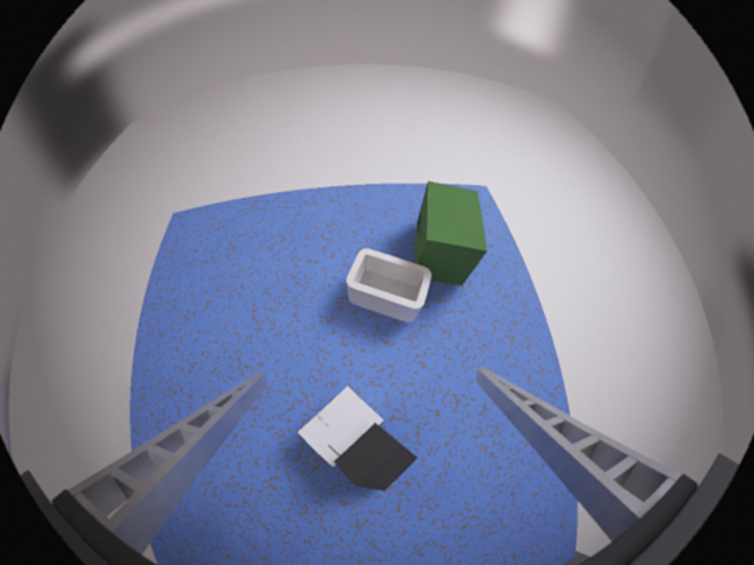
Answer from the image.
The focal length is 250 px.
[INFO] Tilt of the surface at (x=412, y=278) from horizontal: 89°
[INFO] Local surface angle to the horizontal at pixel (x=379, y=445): 32°
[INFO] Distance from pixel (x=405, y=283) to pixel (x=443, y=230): 9.7 cm
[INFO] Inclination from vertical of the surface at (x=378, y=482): 32°
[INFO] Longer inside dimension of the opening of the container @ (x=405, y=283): 8.2 cm
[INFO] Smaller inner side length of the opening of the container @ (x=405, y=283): 4.4 cm
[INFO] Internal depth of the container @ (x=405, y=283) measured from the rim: 4.2 cm
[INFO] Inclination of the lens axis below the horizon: 62°
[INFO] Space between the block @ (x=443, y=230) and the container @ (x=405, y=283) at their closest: 0.9 cm
